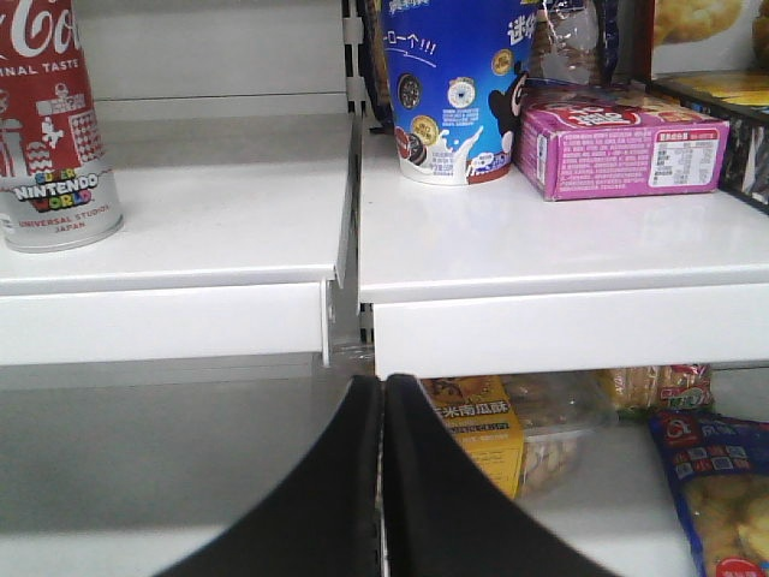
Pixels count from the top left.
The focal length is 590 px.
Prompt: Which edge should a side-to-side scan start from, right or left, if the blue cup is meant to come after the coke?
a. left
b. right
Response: a

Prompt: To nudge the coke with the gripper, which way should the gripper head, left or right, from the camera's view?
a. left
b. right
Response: a

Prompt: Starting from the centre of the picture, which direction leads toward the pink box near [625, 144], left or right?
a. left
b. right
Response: b

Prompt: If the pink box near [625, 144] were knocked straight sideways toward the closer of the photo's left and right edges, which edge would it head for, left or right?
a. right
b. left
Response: a

